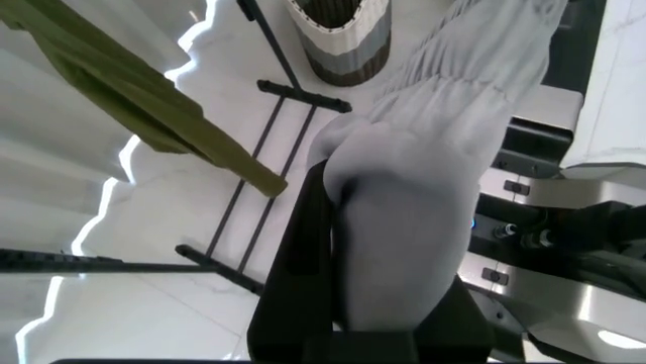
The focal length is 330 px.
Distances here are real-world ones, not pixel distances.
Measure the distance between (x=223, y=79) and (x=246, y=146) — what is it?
14.55 inches

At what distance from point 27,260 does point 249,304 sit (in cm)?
70.9

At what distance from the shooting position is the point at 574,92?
15.36 inches

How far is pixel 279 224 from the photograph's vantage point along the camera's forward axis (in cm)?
119.4

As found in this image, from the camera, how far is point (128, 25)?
125.2 cm

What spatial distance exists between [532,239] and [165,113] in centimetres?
64.5

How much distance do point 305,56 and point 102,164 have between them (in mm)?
930

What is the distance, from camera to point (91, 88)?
60.2 centimetres

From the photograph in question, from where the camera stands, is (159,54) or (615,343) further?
(159,54)

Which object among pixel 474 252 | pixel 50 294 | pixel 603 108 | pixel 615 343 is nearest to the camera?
pixel 615 343

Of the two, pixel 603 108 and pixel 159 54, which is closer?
pixel 603 108

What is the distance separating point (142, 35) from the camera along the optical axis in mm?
1316

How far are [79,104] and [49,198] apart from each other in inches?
14.29

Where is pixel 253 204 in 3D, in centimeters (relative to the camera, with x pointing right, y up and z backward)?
(-25.2, -7.8, -123.9)

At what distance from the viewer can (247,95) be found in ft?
4.567

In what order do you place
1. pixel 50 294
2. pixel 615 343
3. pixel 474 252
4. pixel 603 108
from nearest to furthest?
1. pixel 615 343
2. pixel 474 252
3. pixel 603 108
4. pixel 50 294

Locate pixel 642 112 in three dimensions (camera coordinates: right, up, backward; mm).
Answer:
(995, 221, -1005)

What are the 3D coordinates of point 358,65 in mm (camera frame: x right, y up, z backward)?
(125, 390, -1074)

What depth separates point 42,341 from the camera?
126.4 cm

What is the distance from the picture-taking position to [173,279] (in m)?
1.235

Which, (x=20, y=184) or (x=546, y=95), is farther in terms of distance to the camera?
(x=20, y=184)

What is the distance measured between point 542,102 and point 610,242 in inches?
8.07

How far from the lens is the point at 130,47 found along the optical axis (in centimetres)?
127.9
